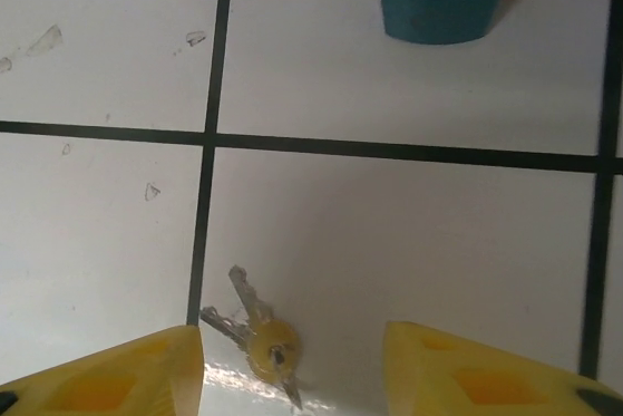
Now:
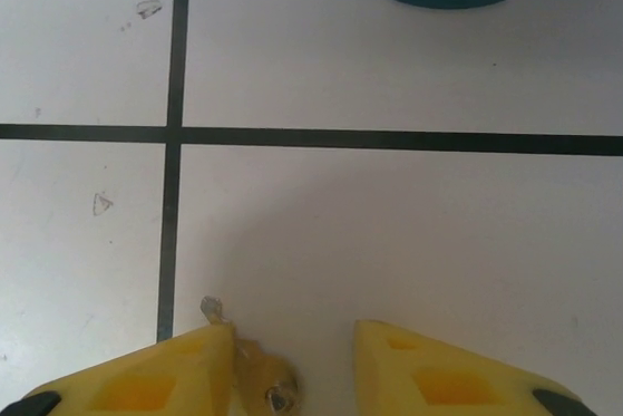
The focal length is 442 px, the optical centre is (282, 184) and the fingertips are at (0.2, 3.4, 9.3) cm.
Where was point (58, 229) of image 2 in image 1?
[118, 209]
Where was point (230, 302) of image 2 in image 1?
[250, 274]
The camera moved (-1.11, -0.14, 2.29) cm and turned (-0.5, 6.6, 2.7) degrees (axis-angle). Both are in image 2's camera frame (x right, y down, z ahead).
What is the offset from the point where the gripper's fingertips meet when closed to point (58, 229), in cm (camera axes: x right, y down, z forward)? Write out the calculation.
Same point in image 1: (118, 209)
Lens distortion: small
Without the rotation = (118, 209) rotated by (0.5, -6.6, -2.7) degrees = (59, 216)
Disparity in y = 216 − 229 = -13 px
Pixels from centre = 216 − 184 = 32 px
Depth = (focal length × move down − pixels from centre × move ahead) / disparity = (442 × (-0.14) − 32 × 2.29) / (-13) = (-61.88 − 73.28) / (-13) = -135.16 / (-13) = 10.4 cm
Right of the camera = (x − centre x) × depth / focal length = (58 − 282) × 10.4 / 442 = -5.3 cm
Down from the camera = (y − centre y) × depth / focal length = (229 − 184) × 10.4 / 442 = 1.1 cm
From the fingertips = (right, down, depth) − fingertips = (-5.3, 1.1, 10.4) − (0.2, 3.4, 9.3) = (-5.5, -2.3, 1.1) cm
Between the fingers? no
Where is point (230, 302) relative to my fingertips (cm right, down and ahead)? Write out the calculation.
Same point in image 1: (250, 274)
Lens distortion: small
Without the rotation = (250, 274) rotated by (0.5, -6.6, -2.7) degrees = (203, 274)
Disparity in y = 274 − 302 = -28 px
Pixels from centre = 274 − 184 = 90 px
Depth = (focal length × move down − pixels from centre × move ahead) / disparity = (442 × (-0.14) − 90 × 2.29) / (-28) = (-61.88 − 206.1) / (-28) = -267.98 / (-28) = 9.6 cm
Right of the camera = (x − centre x) × depth / focal length = (230 − 282) × 9.6 / 442 = -1.1 cm
Down from the camera = (y − centre y) × depth / focal length = (302 − 184) × 9.6 / 442 = 2.6 cm
From the fingertips = (right, down, depth) − fingertips = (-1.1, 2.6, 9.6) − (0.2, 3.4, 9.3) = (-1.3, -0.8, 0.3) cm
Between the fingers? maybe
